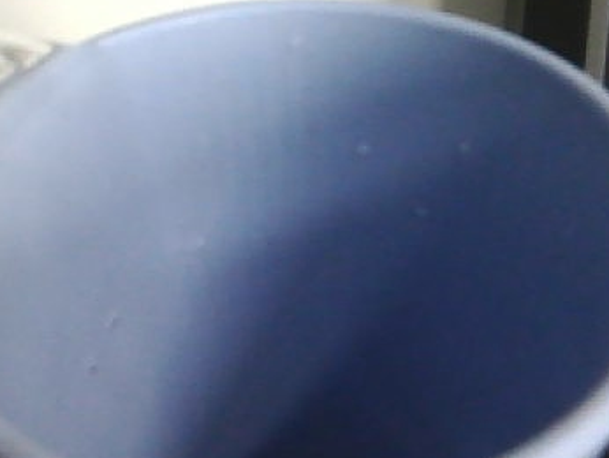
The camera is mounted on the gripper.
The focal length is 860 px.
1. please estimate depth for point (94, 277)
About 0.121 m
2. What is the direct line distance between point (352, 18) and point (446, 129)?
About 0.020 m
3. Depth of point (446, 129) from the viewer?
About 0.119 m
4. What's the z-distance of point (490, 115) from the camera?
About 0.113 m
5. How far apart are point (490, 115) and point (243, 229) in real space, point to point?
About 0.044 m
6. Depth estimate for point (131, 59), please.
About 0.115 m
7. How much distance lies between point (131, 59) and point (94, 277), point to point?
About 0.031 m
